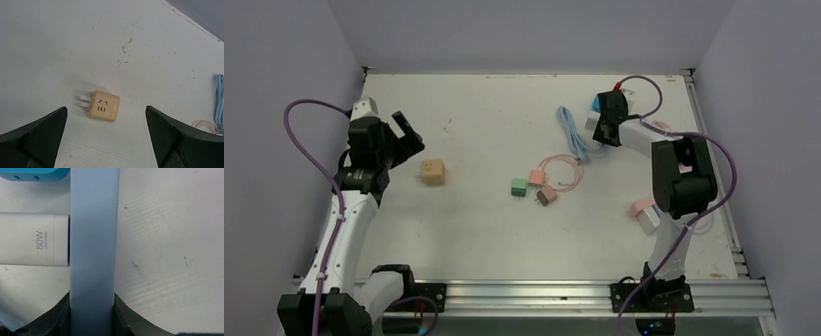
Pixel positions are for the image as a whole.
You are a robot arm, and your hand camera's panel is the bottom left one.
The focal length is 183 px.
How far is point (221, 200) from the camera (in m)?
0.141
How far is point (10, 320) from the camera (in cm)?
16.2
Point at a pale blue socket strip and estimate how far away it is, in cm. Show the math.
Pixel: (92, 230)
Edges: (70, 257), (115, 258)
Size in pixels = √((115 − 70)² + (258 − 257)²) = 45 px
Actual size ≈ 2.6 cm
Depth = focal length × actual size ÷ size in pixels = 183 × 2.6 ÷ 45 = 10.6 cm
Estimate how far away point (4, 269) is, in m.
0.160
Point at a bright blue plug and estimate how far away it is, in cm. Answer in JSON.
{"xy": [26, 170], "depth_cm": 10.8}
